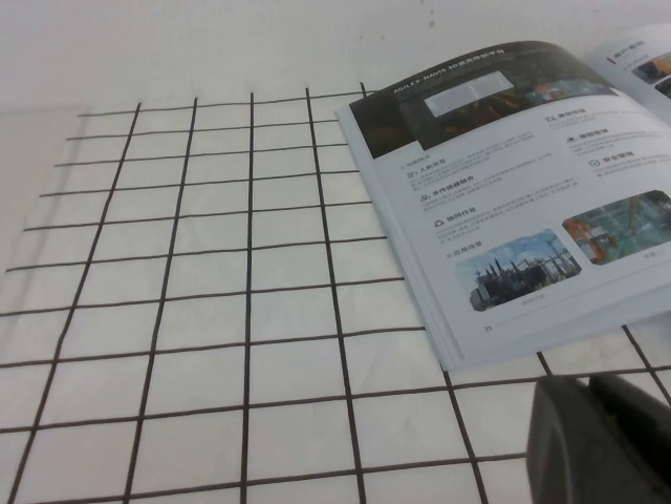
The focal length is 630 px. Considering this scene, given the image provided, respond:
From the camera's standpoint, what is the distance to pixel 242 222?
440mm

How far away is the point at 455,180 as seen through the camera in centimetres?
43.1

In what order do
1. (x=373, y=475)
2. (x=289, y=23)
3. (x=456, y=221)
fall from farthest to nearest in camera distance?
(x=289, y=23) > (x=456, y=221) > (x=373, y=475)

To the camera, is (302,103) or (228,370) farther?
(302,103)

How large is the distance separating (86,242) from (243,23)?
253 millimetres

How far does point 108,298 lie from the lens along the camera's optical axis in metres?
0.385

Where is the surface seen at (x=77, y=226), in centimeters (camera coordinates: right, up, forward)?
(-17.8, 2.4, 44.7)

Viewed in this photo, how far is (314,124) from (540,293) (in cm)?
27.8

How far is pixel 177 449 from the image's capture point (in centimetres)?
29.8

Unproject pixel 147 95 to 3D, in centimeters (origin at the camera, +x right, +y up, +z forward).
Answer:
(-17.3, 15.6, 59.7)

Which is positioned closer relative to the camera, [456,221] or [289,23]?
[456,221]

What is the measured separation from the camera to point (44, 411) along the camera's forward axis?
0.322m

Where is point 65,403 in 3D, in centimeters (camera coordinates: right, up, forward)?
(-13.5, -7.2, 32.4)

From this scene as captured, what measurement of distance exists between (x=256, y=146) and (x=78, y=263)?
178 mm

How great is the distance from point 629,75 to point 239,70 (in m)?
0.335

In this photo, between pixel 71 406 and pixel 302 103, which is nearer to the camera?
pixel 71 406

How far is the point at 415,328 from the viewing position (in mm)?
350

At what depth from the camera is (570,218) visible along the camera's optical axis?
368 millimetres

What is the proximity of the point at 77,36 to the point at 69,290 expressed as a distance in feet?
0.902

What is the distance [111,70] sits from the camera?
57.9 centimetres

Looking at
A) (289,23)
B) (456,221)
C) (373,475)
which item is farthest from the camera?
(289,23)

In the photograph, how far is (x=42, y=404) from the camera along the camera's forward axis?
325 mm

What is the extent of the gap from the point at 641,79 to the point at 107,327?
434 millimetres
